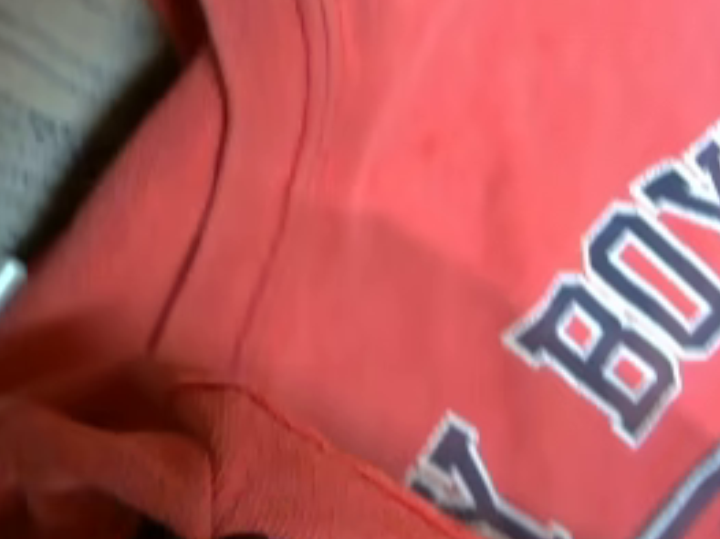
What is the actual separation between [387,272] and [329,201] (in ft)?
0.062

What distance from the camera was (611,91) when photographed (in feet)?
0.596

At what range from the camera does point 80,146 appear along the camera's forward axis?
13.9 cm

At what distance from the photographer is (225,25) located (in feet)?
0.422

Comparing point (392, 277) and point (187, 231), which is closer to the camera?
point (187, 231)

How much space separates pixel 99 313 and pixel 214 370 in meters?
0.021

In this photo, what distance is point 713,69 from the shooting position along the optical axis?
0.194 m

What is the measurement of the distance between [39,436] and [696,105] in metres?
0.146

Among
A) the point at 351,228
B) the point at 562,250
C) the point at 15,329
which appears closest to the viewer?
the point at 15,329

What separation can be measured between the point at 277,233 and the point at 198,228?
0.015 meters

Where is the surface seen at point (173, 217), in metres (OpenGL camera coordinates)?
(-0.028, 0.008, -0.133)

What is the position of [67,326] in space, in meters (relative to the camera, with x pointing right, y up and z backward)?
(-0.045, -0.009, -0.132)

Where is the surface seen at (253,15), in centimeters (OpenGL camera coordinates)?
(-1.6, 3.8, -13.0)

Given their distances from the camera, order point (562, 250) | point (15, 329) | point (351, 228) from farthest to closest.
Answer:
point (562, 250), point (351, 228), point (15, 329)

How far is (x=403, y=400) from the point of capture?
16.8cm

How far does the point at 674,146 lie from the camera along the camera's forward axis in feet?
0.629

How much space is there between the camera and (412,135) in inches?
6.24

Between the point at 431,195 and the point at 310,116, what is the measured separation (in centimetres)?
3.4

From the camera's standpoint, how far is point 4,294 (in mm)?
134

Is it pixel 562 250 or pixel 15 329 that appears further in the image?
pixel 562 250

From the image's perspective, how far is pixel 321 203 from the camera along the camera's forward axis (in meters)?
0.150

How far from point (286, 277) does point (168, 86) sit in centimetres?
3.8

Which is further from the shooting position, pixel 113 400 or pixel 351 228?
pixel 351 228
